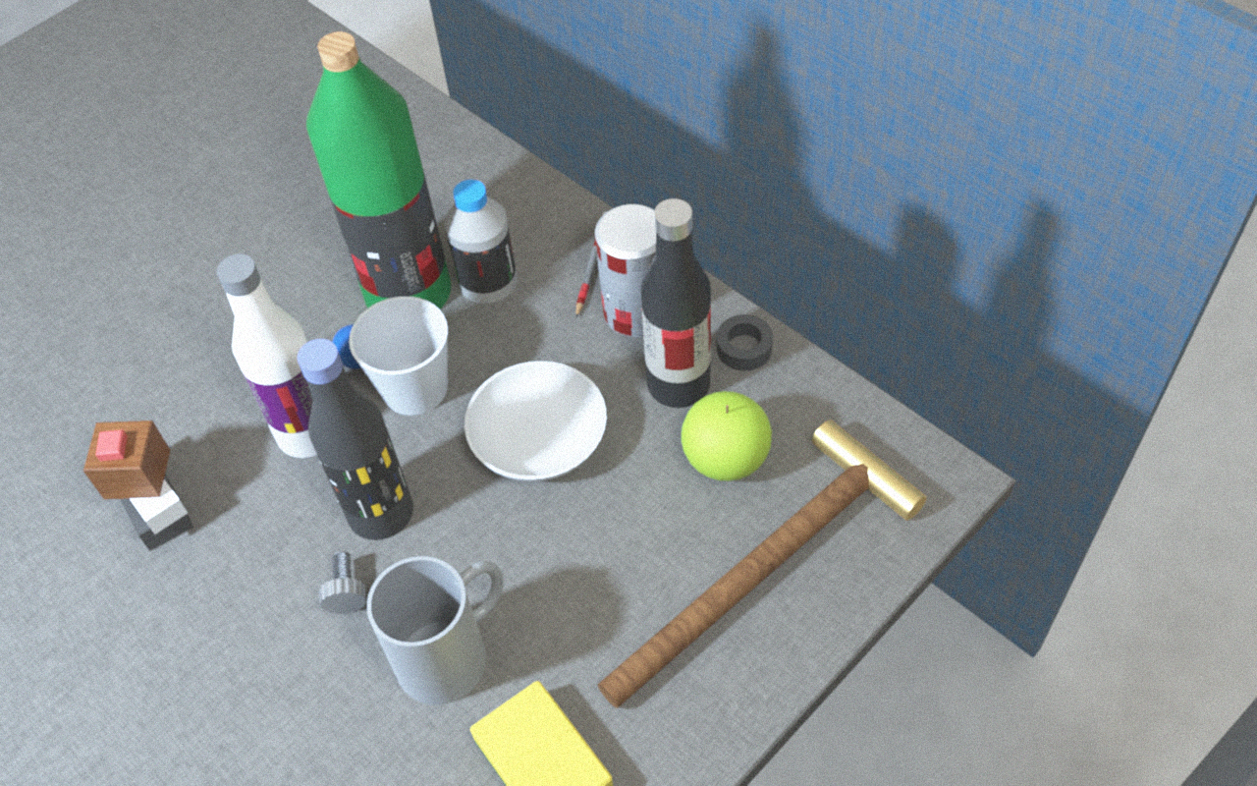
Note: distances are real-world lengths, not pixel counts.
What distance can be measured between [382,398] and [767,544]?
39.5 cm

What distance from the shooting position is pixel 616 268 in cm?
119.4

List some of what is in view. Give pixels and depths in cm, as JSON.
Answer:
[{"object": "mug", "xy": [423, 613], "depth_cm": 108.9}, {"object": "bottle", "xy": [480, 244], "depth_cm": 124.0}]

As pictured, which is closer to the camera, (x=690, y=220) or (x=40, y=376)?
(x=690, y=220)

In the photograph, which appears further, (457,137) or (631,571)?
(457,137)

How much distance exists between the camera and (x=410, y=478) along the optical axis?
1195 millimetres

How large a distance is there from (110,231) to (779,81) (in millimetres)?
778

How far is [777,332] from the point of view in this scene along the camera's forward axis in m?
1.270

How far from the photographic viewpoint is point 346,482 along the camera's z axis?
1082 mm

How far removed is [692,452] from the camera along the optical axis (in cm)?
114.0

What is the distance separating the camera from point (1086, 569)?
2102 mm

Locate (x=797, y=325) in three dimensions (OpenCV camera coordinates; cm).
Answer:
(24.4, -9.7, 190.1)

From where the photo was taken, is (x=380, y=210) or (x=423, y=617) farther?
(x=380, y=210)

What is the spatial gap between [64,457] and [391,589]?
40.3cm

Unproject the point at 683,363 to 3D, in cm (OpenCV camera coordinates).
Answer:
(4.8, -2.7, 116.8)

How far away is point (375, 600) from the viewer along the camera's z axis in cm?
101.2

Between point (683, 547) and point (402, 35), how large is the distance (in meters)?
2.099

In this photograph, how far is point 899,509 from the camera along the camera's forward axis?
1.133 meters
